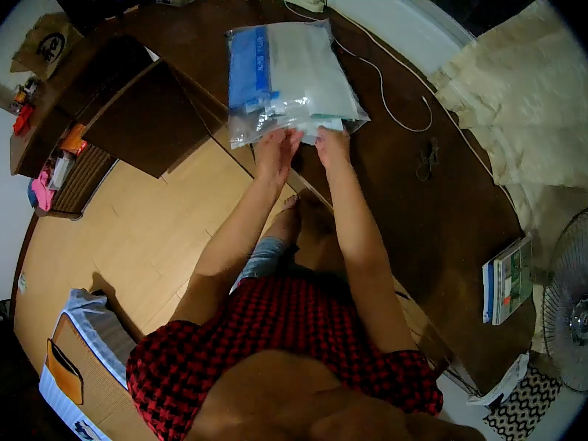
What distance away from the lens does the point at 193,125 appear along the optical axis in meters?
0.908

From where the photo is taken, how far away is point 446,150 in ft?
2.058

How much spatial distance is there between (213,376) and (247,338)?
7.3cm

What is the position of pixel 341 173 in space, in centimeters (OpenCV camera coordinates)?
(8.6, -8.5, 40.0)

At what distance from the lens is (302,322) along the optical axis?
0.310m

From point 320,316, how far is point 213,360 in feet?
0.536

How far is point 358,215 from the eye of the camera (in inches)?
15.00

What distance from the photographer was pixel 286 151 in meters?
0.418

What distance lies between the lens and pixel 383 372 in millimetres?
195

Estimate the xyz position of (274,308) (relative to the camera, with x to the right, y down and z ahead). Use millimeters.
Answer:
(-28, 131, 319)

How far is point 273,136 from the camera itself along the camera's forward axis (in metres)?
0.403

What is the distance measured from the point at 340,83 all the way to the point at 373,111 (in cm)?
12.4

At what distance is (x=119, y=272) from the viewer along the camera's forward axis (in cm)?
110.4

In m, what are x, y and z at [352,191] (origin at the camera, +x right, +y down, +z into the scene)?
(0.103, -0.051, 0.390)

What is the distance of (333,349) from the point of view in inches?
9.53

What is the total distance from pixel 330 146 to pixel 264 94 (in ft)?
0.587
